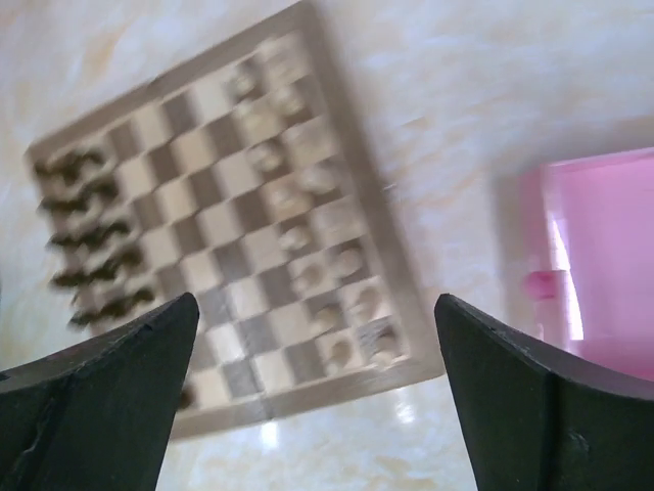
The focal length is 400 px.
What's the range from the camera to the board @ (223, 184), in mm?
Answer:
312mm
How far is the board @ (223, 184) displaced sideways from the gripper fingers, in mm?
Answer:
Left: 76mm
